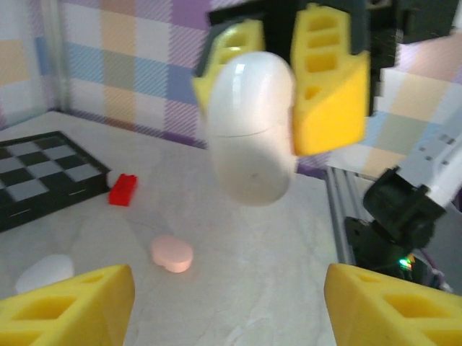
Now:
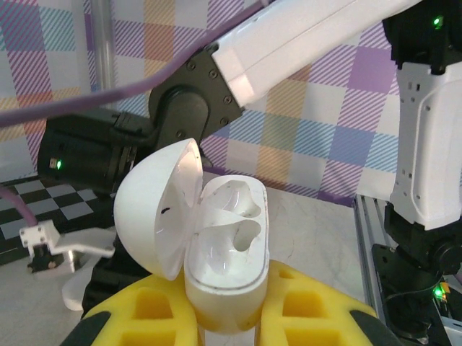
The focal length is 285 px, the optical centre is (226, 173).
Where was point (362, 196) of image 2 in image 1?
[332, 168]
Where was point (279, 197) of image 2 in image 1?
hidden
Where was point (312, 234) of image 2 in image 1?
[286, 208]
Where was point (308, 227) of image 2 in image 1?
[282, 201]
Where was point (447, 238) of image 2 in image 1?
[424, 214]
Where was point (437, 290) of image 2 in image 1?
[403, 261]
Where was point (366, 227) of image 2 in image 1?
[337, 199]
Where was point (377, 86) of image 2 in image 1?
hidden
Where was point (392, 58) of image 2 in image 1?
moved
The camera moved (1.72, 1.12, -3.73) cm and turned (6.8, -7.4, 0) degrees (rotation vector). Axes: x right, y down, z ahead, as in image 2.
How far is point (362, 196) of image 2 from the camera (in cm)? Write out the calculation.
Same point in image 1: (332, 168)
Lens distortion: small
Corrected for the turn = (332, 168) rotated by (-6.8, 7.4, 0) degrees = (377, 203)
Parallax in x = 377 - 362 = 15 px
Pixels from centre = 377 - 226 = 151 px
Depth = (focal length · move right - pixels from centre · move ahead) / parallax = (285 · 1.72 - 151 · (-3.73)) / 15 = (490.2 - (-563.23)) / 15 = 1053.43 / 15 = 70.2 cm
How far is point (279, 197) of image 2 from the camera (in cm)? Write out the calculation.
Same point in image 1: hidden, so can't triangulate
Estimated depth ≈ 66.1 cm
